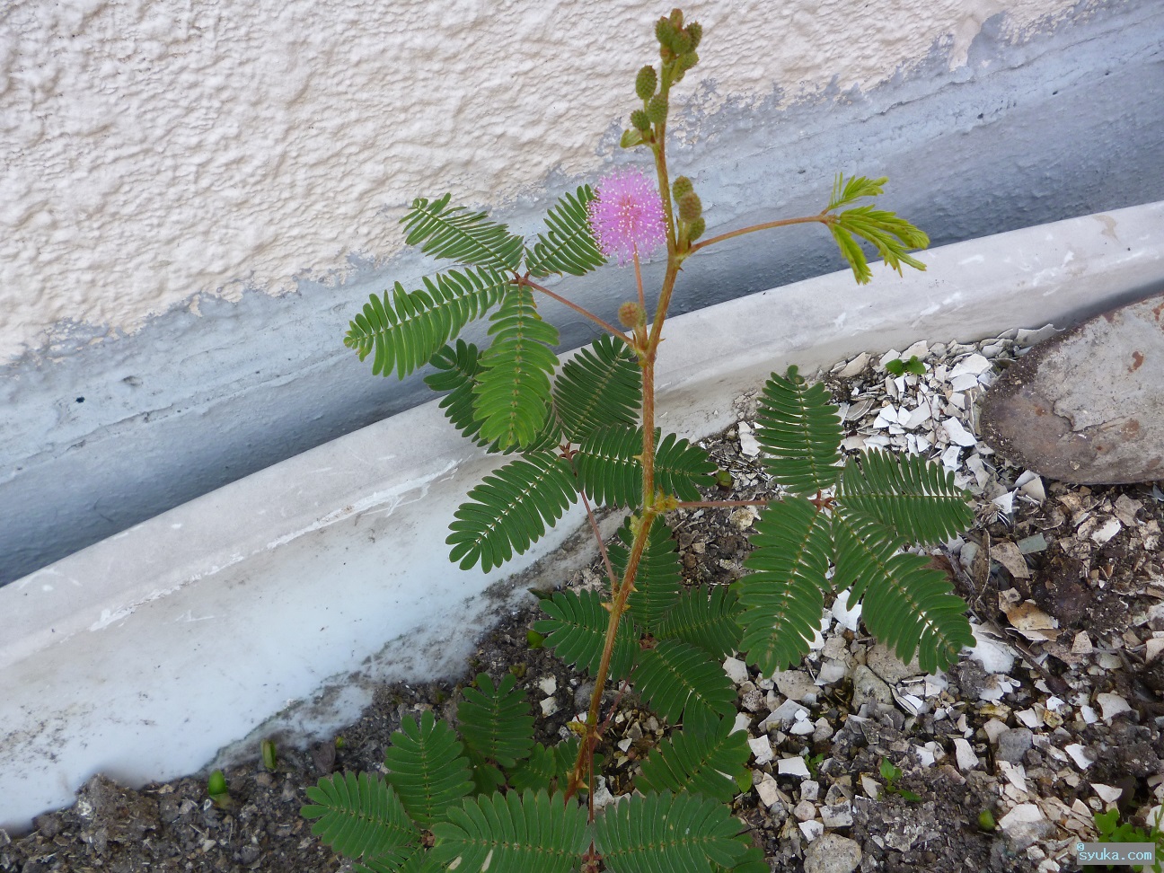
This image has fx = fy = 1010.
How far apart are the plant stem at pixel (765, 227) and the pink flower at pixel (628, 216) in real space, point to point? I need it in m. Digits only.
Answer: 0.045
Give me the longest visible dimension of the plant stem at pixel (765, 227). I need it in m. Digits only.
Answer: 0.027
The pink flower — how wide is it in reality? I need it in m. Digits only.
Answer: 0.017
